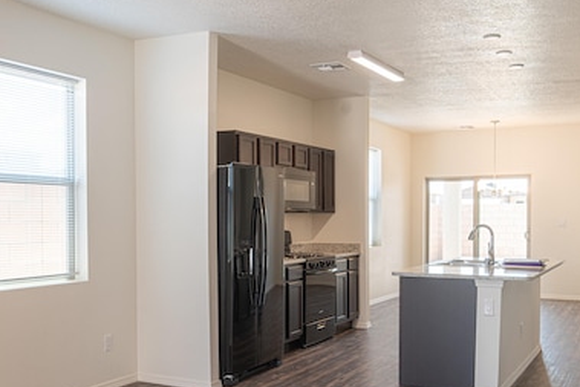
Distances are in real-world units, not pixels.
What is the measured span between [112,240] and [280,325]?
1674 millimetres

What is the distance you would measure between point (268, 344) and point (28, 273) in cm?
209

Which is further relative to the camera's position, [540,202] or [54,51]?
[540,202]

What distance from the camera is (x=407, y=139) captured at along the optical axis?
38.0 feet

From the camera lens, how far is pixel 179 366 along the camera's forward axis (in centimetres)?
523

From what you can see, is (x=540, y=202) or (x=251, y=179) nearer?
(x=251, y=179)

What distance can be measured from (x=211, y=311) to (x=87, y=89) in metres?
1.89

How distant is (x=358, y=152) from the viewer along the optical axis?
795 cm

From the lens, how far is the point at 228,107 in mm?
6695

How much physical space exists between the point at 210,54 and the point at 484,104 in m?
4.59

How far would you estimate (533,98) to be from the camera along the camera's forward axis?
819cm

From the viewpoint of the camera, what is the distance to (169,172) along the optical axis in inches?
208

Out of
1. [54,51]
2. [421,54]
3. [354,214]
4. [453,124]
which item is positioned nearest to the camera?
[54,51]

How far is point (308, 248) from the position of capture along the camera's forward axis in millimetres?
7980

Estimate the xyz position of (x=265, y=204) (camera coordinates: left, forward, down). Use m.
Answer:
(0.20, 5.55, 0.09)

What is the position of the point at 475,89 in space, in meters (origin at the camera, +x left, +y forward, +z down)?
(-2.06, 7.60, -1.15)

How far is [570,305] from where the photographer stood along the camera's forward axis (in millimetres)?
9895

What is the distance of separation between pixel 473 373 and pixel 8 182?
355cm

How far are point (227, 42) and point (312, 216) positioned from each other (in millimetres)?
3102

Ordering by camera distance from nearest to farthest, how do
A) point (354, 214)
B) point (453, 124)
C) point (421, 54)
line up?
point (421, 54) → point (354, 214) → point (453, 124)

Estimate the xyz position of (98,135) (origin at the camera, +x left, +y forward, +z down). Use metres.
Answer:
(1.43, 5.09, -0.43)

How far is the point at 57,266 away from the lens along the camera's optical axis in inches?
191

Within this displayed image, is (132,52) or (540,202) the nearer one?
(132,52)
